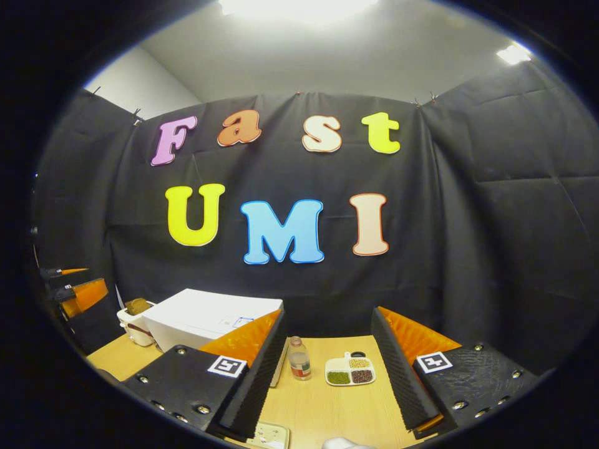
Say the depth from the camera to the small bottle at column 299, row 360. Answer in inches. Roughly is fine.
I'd estimate 16in.

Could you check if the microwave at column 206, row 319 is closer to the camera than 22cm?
no

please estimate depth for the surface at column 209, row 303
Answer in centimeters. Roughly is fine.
The camera is 58cm from the surface at column 209, row 303.

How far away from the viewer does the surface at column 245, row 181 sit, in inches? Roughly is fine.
Somewhere near 34in.

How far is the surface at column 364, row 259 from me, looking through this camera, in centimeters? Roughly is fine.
It's about 81cm away.

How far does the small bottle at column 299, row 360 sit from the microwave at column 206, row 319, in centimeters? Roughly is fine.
Close to 29cm.

